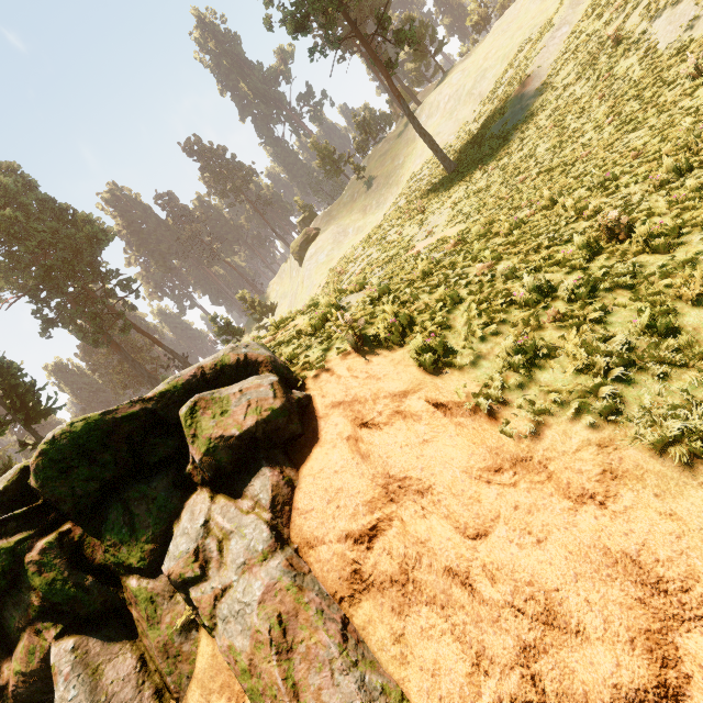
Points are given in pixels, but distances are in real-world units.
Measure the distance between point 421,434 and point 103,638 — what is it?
555cm

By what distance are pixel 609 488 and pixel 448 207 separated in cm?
1807

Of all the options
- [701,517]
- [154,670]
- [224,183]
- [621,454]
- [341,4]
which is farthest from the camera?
[224,183]

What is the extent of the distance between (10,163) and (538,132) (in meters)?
51.3

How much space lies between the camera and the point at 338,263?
36031mm

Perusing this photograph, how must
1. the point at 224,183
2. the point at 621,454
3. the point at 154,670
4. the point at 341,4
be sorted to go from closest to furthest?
1. the point at 621,454
2. the point at 154,670
3. the point at 341,4
4. the point at 224,183

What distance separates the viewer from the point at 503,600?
3.70 m

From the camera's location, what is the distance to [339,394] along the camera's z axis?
6.08 m

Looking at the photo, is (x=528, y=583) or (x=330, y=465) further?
(x=330, y=465)

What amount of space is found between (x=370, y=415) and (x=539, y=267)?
483 centimetres

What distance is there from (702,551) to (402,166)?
147 feet

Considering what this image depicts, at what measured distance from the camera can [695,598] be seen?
322 cm

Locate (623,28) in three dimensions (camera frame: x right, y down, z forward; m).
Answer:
(12.89, -15.34, 16.67)

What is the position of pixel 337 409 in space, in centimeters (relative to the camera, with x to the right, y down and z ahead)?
(-23, 96, 586)

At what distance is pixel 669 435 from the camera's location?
3.97 meters

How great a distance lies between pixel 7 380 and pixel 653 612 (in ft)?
104

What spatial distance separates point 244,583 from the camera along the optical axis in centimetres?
422

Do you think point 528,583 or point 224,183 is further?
point 224,183

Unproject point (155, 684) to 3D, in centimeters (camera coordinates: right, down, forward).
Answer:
(-273, 464, 489)

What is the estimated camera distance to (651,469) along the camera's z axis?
389 centimetres

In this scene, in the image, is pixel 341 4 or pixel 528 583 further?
pixel 341 4

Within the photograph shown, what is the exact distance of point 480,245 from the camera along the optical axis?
9.76 m

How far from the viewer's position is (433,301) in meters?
7.38
